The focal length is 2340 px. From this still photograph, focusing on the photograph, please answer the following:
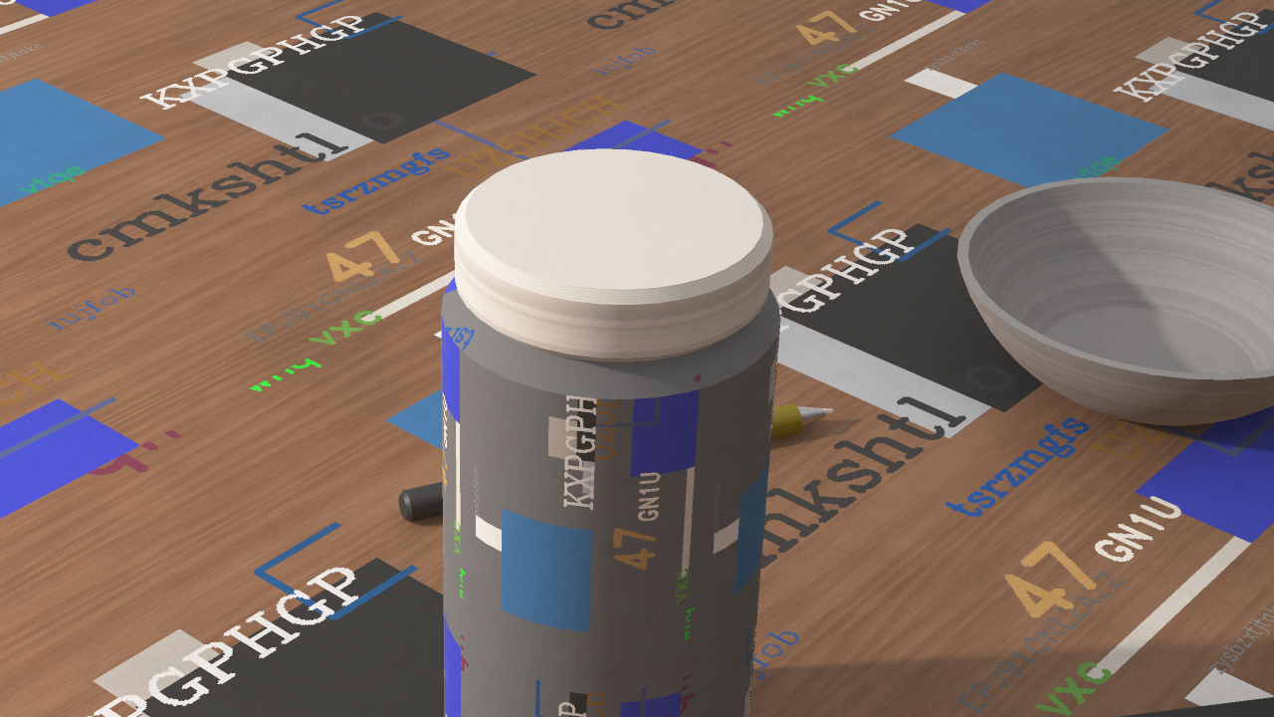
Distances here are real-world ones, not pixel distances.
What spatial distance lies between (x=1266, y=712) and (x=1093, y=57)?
374mm

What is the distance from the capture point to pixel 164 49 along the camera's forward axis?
81.8 cm

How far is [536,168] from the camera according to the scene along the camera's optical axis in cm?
44.9

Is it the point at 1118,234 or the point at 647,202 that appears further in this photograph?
the point at 1118,234

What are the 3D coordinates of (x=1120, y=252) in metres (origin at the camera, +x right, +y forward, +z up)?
(0.141, 0.684, 0.031)

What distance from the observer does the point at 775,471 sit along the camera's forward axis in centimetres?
60.7

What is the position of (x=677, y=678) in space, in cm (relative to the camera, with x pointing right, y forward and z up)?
(0.8, 45.5, -6.2)

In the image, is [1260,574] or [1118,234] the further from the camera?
[1118,234]

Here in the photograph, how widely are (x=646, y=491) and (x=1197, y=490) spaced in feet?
0.753

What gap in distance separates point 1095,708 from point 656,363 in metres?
0.169

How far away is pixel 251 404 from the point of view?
62.5 cm

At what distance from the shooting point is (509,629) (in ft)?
1.478

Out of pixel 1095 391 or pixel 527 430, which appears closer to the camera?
pixel 527 430

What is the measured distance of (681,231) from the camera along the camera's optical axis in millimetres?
429

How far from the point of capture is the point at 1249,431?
0.632 meters

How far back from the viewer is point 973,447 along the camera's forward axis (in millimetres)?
620

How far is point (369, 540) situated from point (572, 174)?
0.160m
